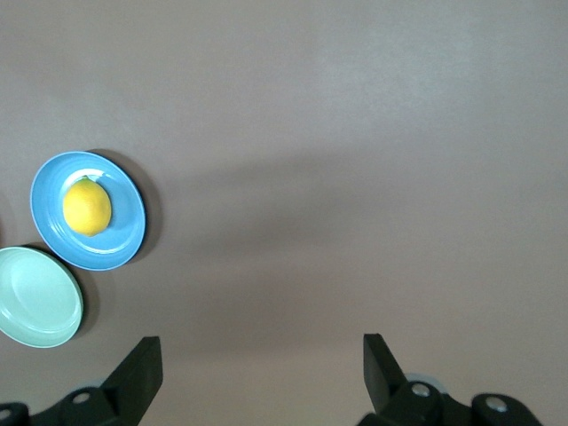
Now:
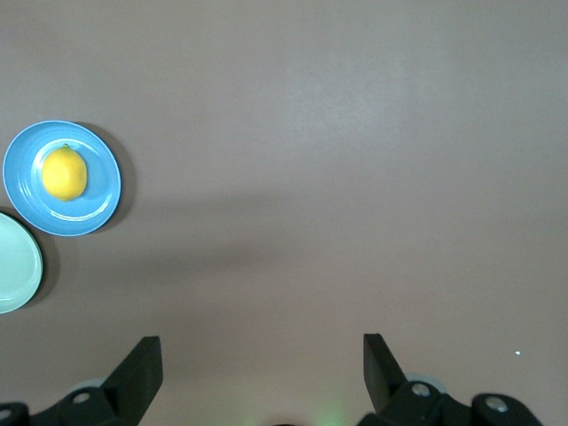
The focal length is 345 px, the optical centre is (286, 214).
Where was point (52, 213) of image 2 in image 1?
[85, 248]
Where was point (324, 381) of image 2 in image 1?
hidden
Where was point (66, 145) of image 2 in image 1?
[85, 176]
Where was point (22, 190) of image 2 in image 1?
[53, 226]
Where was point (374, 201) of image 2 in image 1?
[439, 209]
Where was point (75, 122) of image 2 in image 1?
[92, 149]
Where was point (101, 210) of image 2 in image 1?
[131, 240]
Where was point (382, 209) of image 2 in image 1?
[450, 218]
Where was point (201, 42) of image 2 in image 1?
[212, 40]
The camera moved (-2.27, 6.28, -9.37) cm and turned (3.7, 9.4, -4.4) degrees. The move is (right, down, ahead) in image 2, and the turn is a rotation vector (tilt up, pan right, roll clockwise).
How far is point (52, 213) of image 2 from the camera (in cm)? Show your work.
Same point in image 1: (85, 248)
Lens distortion: small
With the camera's turn undone = (85, 248) rotated by (-3.7, -9.4, 4.4) degrees = (-5, 256)
Disparity in x = -5 - 52 = -57 px
Pixels from centre = -5 - 286 = -291 px
Depth = (focal length * move right - pixels from centre * move ahead) / disparity = (345 * (-2.27) - (-291) * (-9.37)) / (-57) = (-783.15 - 2726.67) / (-57) = -3509.82 / (-57) = 61.6 cm
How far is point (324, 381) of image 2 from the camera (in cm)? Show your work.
Same point in image 1: hidden, so can't triangulate
Depth ≈ 68.7 cm
